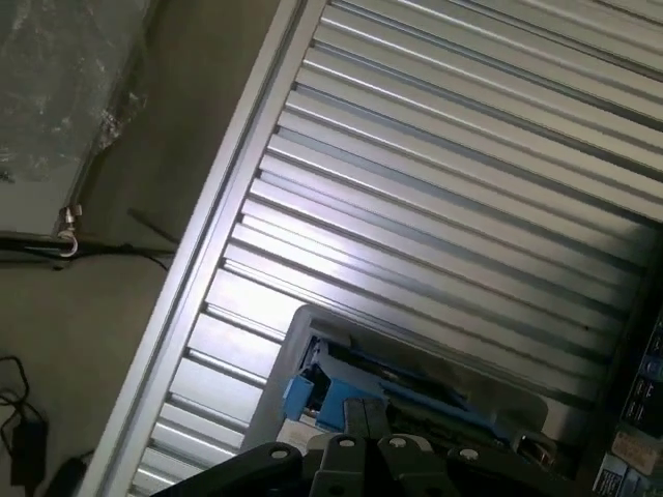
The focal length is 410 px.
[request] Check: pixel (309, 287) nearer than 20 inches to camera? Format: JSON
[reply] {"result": true}
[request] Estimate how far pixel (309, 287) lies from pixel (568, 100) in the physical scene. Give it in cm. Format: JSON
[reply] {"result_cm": 26.4}
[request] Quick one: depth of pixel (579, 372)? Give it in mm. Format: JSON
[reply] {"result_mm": 324}
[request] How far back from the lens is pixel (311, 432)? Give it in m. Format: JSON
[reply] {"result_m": 0.303}
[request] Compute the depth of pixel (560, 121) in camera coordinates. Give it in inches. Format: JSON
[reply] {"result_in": 13.1}
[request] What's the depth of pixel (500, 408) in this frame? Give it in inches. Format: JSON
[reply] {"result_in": 12.5}
